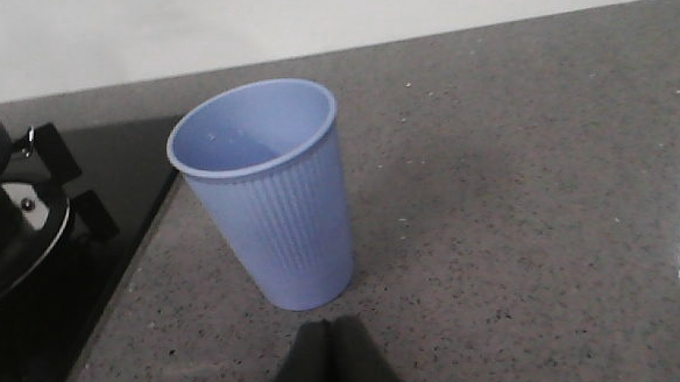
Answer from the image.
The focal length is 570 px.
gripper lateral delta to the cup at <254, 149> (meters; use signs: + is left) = 0.040
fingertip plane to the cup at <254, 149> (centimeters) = 20.1
